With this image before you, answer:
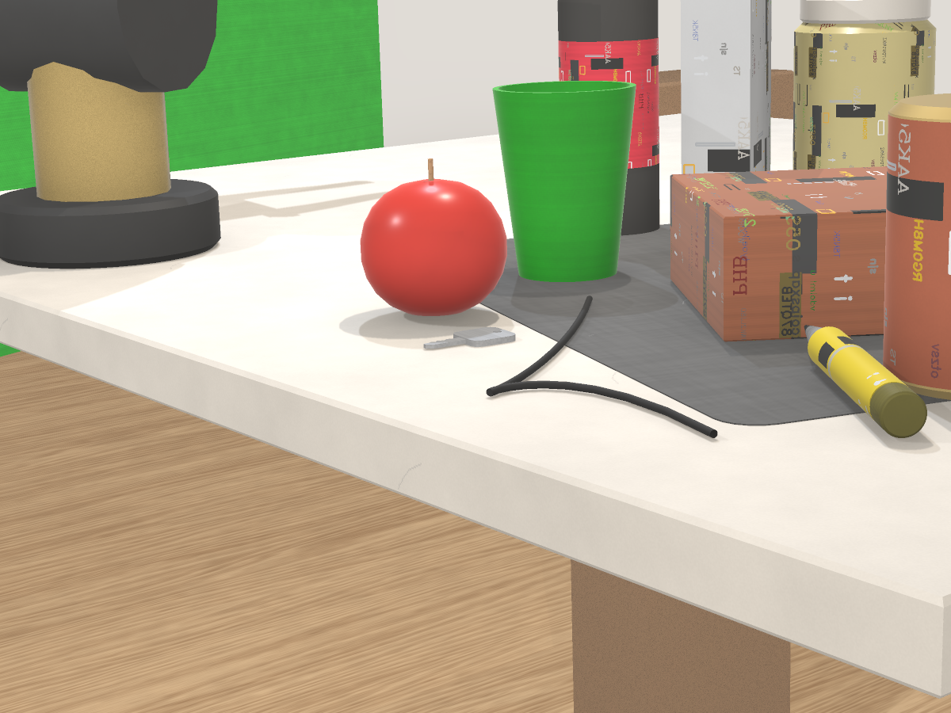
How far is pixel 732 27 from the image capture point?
94.3 centimetres

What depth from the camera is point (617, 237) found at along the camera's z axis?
3.088ft

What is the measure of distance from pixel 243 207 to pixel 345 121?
5.185 m

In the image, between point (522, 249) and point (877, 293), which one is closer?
point (877, 293)

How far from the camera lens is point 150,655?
9.542ft

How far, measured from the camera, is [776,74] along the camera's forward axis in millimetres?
2169

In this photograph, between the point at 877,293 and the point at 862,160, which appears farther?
the point at 862,160

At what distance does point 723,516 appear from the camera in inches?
21.70

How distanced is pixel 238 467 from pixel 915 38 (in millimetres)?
3080

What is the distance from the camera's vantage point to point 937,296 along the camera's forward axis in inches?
26.26

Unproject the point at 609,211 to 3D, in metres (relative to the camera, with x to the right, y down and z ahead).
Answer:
(0.069, -0.075, 0.928)

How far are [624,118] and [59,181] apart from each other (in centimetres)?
34.1

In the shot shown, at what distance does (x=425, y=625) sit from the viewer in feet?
9.840

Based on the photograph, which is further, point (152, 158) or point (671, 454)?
point (152, 158)

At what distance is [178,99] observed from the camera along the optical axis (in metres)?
5.626

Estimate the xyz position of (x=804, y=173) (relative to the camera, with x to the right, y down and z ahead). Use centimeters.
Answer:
(16.6, -9.2, 90.0)

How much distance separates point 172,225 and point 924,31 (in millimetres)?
441
